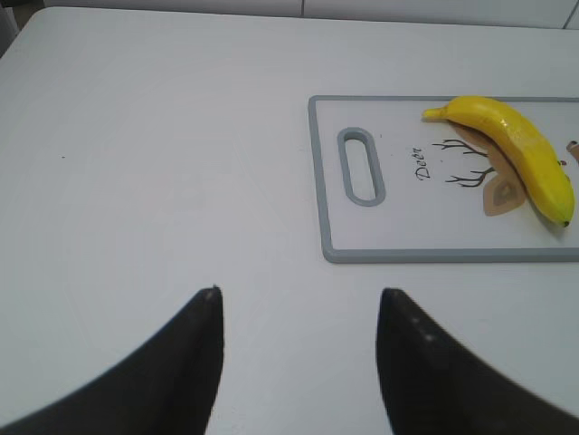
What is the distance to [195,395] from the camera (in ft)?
0.305

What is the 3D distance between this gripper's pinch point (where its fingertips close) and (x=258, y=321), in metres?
0.241

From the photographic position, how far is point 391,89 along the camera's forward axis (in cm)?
55.1

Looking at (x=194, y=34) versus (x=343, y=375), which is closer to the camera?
(x=343, y=375)

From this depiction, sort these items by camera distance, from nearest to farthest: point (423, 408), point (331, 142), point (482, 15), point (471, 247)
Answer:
1. point (423, 408)
2. point (471, 247)
3. point (331, 142)
4. point (482, 15)

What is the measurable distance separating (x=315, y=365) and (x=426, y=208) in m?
0.187

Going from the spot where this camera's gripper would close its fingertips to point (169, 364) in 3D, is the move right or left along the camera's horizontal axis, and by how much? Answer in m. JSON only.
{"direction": "left", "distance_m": 0.024}

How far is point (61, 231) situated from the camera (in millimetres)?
394

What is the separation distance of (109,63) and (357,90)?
1.014 feet

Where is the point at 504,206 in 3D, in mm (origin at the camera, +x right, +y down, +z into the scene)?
(205, 1, 433)

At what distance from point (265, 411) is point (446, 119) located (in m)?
0.365

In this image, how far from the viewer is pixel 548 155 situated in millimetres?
429

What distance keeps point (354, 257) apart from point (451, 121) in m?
0.225

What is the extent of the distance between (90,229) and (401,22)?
525 mm

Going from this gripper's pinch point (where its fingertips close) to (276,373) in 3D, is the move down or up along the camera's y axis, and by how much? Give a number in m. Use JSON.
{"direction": "down", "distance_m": 0.091}

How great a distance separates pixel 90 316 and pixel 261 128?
258 millimetres

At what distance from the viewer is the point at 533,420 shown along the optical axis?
0.064 meters

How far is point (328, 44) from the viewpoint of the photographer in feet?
1.992

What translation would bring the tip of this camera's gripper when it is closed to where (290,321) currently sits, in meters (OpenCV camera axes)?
(-0.003, 0.060, 0.233)

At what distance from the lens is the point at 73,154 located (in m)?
0.455

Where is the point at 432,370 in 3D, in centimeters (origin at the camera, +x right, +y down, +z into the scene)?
(2.5, 3.0, 8.0)

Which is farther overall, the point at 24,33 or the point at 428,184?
the point at 24,33

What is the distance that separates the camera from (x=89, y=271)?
1.216 ft

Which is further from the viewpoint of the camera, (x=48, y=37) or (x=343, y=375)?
(x=48, y=37)

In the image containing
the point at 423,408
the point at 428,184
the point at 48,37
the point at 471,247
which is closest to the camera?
the point at 423,408

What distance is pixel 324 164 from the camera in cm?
45.9

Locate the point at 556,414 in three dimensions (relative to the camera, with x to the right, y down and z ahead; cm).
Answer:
(4.0, 3.1, 6.7)
